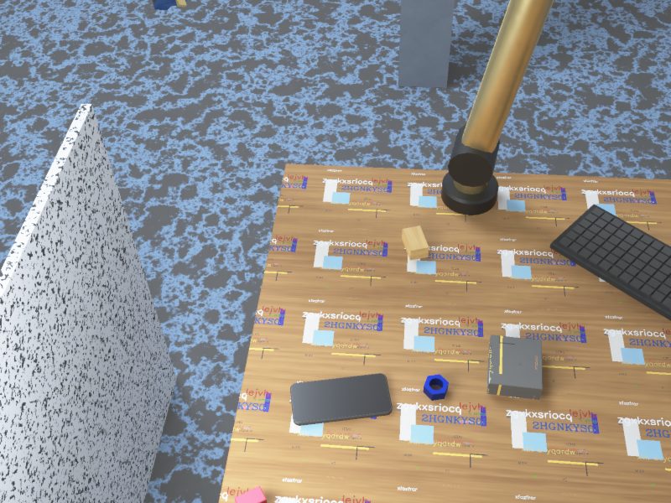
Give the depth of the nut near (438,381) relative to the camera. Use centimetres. Roughly 119.3 cm.
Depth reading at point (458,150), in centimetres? Roughly 135.2 cm.
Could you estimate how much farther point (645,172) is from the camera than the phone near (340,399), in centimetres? Roughly 145.4 cm.
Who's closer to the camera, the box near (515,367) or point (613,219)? The box near (515,367).
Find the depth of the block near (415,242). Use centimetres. Roughly 135.9 cm.
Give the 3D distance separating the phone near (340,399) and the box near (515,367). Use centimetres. Roughly 25.7 cm.
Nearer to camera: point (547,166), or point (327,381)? Point (327,381).
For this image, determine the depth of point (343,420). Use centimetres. Roughly 116.2 cm.
